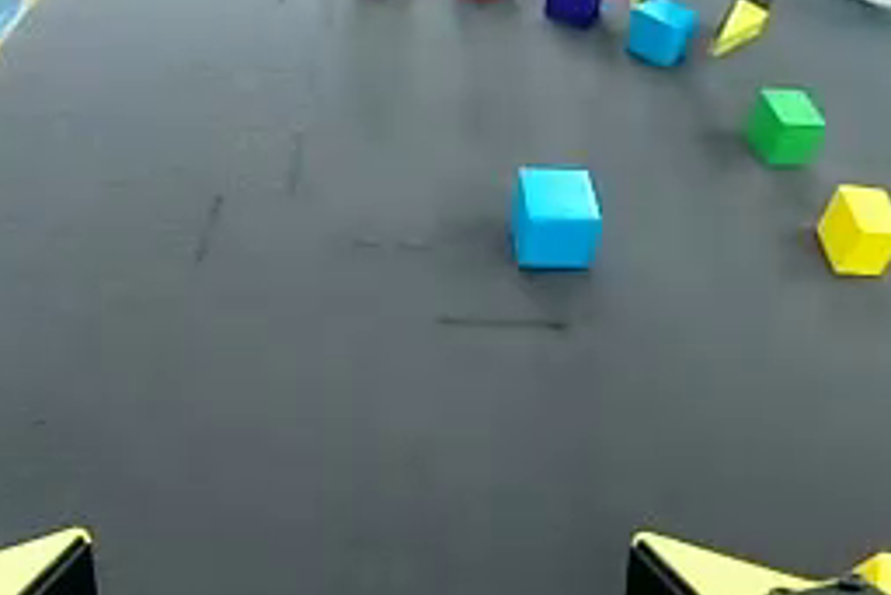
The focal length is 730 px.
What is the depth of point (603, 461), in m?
0.24
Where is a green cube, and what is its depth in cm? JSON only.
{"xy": [784, 123], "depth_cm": 32.2}
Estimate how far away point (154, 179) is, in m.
0.34
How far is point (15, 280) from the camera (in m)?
0.30
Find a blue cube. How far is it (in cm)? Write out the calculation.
Position in the image: (551, 217)
Edge pixels: (556, 168), (556, 269)
Size in the image = 269 - 168 = 101 px
Actual size ≈ 4.2 cm
Depth = focal length · actual size / size in the image = 730 · 4.2 / 101 = 30.4 cm
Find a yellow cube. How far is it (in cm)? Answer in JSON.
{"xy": [861, 227], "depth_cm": 27.5}
